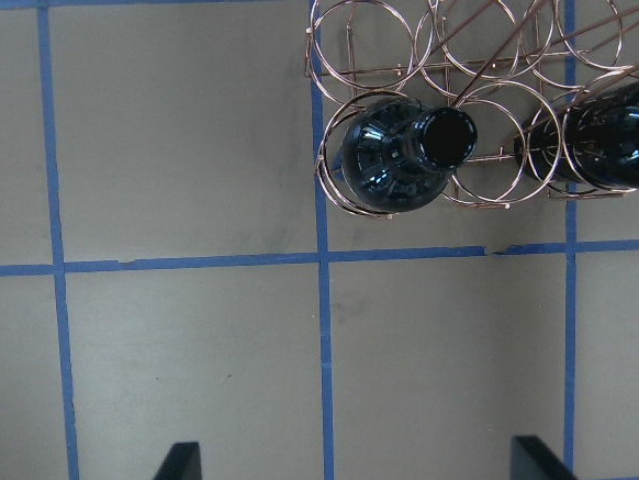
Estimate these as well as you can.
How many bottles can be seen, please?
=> There are two bottles in view.
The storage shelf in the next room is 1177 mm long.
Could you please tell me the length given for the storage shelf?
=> 1177 mm
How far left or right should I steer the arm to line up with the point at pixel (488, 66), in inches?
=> right by 5.8 inches
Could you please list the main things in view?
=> Dark bottles, a wire rack, blue tape lines, gripper tips
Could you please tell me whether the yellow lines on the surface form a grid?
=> They do form a grid, but they're blue.
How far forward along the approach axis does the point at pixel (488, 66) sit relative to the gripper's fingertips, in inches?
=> 12.8 inches
